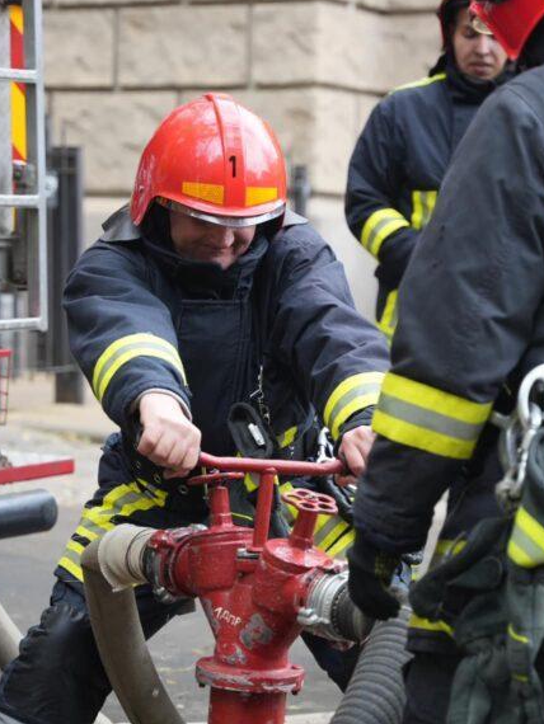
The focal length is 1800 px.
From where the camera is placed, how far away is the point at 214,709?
2.72 meters

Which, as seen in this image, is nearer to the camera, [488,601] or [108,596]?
[488,601]

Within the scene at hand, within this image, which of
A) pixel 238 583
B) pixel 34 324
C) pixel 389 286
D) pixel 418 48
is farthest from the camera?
pixel 418 48

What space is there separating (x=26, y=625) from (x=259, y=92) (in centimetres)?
660

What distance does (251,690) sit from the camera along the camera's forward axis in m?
2.67

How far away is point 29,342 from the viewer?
39.6 ft

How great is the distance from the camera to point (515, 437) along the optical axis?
7.46ft

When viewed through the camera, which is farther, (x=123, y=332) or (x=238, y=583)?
(x=123, y=332)

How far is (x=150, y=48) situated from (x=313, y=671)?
755 centimetres

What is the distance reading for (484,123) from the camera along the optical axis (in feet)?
7.62

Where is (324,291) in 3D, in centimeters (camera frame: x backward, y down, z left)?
(-344, -13, -10)

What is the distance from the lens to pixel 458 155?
2.36 metres

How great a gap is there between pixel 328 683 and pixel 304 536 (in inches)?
105

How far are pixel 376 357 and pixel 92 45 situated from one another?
31.4 feet

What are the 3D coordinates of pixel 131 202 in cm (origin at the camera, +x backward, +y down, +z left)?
(-350, -31, 27)

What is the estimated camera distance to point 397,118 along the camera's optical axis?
5816 mm

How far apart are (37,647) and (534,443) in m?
1.52

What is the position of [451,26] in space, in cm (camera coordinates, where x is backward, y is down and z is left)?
(-568, -105, -56)

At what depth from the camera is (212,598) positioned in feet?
8.96

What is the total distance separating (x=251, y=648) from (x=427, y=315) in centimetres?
65

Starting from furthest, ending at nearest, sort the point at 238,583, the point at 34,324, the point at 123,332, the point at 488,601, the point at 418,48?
the point at 418,48 → the point at 34,324 → the point at 123,332 → the point at 238,583 → the point at 488,601

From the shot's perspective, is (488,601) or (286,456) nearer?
(488,601)

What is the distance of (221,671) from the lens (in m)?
2.67
